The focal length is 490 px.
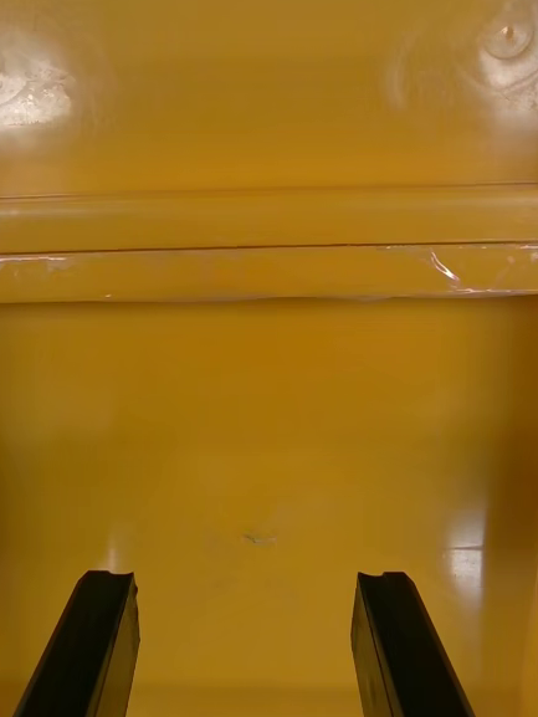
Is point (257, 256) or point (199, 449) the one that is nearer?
point (257, 256)

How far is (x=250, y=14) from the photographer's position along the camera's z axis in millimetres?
185

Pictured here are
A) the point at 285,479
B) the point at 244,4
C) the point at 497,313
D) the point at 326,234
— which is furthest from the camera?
the point at 285,479

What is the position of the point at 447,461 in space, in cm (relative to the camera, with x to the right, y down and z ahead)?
(8.5, 4.9, 23.9)

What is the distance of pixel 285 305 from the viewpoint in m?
0.22

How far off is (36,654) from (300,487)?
18.2 cm

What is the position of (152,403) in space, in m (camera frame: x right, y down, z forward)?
(-0.055, 0.021, 0.229)

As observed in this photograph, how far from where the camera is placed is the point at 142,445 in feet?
0.77

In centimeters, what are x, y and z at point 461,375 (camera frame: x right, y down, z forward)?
(8.8, 0.8, 22.7)

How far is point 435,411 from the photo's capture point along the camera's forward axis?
0.23 m

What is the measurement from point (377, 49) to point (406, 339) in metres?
0.12

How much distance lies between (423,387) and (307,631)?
0.15 meters

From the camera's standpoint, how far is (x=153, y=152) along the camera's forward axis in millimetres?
198

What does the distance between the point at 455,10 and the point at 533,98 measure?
4.6 centimetres

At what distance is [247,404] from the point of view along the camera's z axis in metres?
0.23

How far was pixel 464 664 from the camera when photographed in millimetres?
273

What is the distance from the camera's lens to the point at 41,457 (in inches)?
9.32

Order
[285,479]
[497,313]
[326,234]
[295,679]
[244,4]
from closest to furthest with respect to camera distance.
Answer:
[326,234] < [244,4] < [497,313] < [285,479] < [295,679]

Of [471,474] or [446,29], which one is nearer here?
[446,29]

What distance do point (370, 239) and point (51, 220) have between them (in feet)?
0.32

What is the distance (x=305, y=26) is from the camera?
18.7 cm

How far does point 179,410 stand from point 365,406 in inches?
3.43
